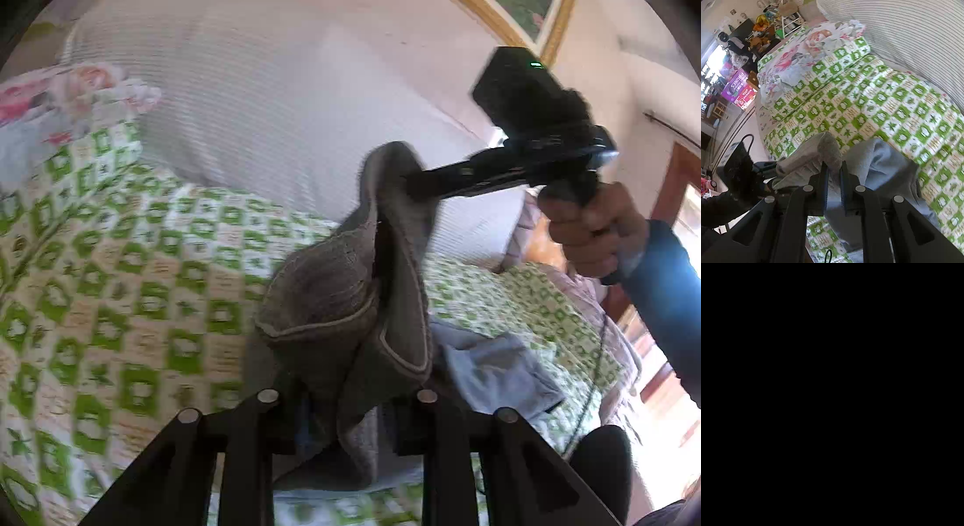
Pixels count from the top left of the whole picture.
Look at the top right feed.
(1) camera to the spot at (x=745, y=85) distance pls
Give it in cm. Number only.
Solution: 159.1
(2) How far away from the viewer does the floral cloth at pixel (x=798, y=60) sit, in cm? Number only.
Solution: 33.7
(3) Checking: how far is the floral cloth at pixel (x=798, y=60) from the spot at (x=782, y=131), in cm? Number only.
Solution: 25.6
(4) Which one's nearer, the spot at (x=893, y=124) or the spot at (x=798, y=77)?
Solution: spot at (x=893, y=124)
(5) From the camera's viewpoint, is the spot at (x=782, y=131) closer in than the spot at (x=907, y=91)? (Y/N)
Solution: N
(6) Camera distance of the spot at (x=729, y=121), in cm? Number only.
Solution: 207.1
